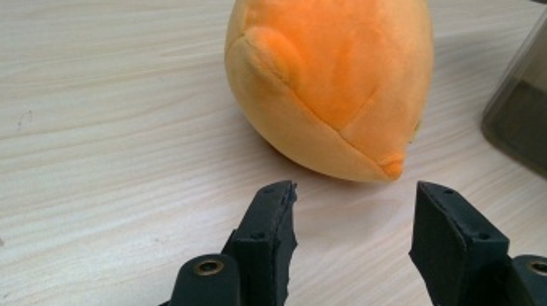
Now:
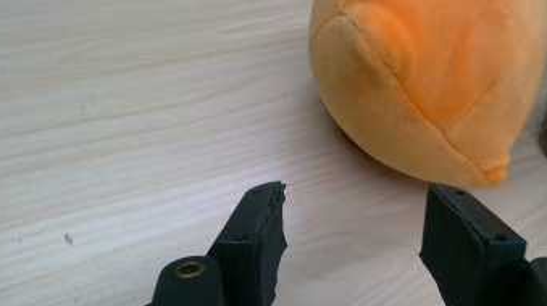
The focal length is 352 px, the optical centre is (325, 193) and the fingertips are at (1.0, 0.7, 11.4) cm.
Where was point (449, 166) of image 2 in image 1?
[350, 162]
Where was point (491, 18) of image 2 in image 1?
[366, 37]
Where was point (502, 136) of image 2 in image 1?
[392, 134]
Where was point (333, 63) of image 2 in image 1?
[238, 76]
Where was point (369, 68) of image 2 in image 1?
[262, 78]
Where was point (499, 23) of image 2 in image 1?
[373, 41]
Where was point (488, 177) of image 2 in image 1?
[386, 171]
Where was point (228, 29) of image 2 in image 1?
[165, 52]
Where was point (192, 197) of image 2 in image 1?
[125, 200]
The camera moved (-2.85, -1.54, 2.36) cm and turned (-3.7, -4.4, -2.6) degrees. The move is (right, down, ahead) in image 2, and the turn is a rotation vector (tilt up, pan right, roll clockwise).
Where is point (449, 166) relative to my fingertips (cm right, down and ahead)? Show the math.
Same point in image 1: (350, 162)
Lens distortion: small
Corrected for the turn = (350, 162) rotated by (3.7, 4.4, 2.6) degrees = (380, 140)
Shift in x = 380 - 449 = -69 px
Pixels from centre = 380 - 325 = 55 px
Depth = (focal length · move right - pixels from centre · move ahead) / shift = (352 · (-2.85) - 55 · 2.36) / (-69) = (-1003.2 - 129.8) / (-69) = -1133 / (-69) = 16.4 cm
Right of the camera = (x - centre x) · depth / focal length = (449 - 325) · 16.4 / 352 = 5.8 cm
Down from the camera = (y - centre y) · depth / focal length = (166 - 193) · 16.4 / 352 = -1.3 cm
Offset = (right, down, depth) - fingertips = (5.8, -1.3, 16.4) - (1.0, 0.7, 11.4) = (4.8, -2.0, 5.0) cm
Between the fingers? no
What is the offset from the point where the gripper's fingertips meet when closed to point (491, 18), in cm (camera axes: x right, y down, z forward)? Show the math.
Same point in image 1: (366, 37)
Lens distortion: small
Corrected for the turn = (366, 37) rotated by (3.7, 4.4, 2.6) degrees = (403, 9)
Shift in x = 403 - 491 = -88 px
Pixels from centre = 403 - 325 = 78 px
Depth = (focal length · move right - pixels from centre · move ahead) / shift = (352 · (-2.85) - 78 · 2.36) / (-88) = (-1003.2 - 184.08) / (-88) = -1187.28 / (-88) = 13.5 cm
Right of the camera ≈ 6.4 cm
Down from the camera ≈ -6.9 cm
Offset = (right, down, depth) - fingertips = (6.4, -6.9, 13.5) - (1.0, 0.7, 11.4) = (5.4, -7.6, 2.1) cm
Between the fingers? no
